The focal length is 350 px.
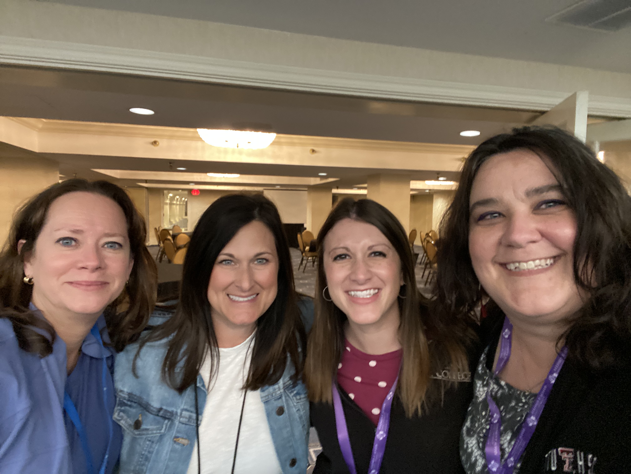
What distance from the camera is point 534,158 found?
960 mm

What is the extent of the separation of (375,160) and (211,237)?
5.45 meters

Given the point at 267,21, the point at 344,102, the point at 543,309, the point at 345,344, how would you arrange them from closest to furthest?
the point at 543,309 → the point at 345,344 → the point at 267,21 → the point at 344,102

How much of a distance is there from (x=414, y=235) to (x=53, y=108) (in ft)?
25.0

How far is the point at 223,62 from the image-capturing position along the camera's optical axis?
2041mm

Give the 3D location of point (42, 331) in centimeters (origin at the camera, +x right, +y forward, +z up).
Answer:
(-86, 108, -30)

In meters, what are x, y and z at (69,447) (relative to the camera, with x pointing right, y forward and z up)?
(-0.72, 1.01, -0.62)

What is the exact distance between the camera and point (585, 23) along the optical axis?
1955mm

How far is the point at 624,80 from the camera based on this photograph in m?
2.74

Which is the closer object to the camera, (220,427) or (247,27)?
(220,427)

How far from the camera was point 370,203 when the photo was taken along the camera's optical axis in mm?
1349

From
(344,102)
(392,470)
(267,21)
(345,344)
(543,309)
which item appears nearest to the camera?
(543,309)

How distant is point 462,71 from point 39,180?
682 cm

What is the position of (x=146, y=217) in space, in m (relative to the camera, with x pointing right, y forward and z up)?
(-7.14, 14.62, 0.81)

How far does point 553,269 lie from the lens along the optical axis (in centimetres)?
90

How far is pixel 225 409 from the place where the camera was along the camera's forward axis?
50.0 inches

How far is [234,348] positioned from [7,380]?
26.3 inches

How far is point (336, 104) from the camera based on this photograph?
245 centimetres

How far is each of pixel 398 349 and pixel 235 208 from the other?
82cm

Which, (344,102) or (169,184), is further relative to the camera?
(169,184)

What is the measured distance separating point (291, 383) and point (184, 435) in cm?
42

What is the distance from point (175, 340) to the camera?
4.37 ft

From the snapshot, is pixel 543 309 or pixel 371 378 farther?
pixel 371 378
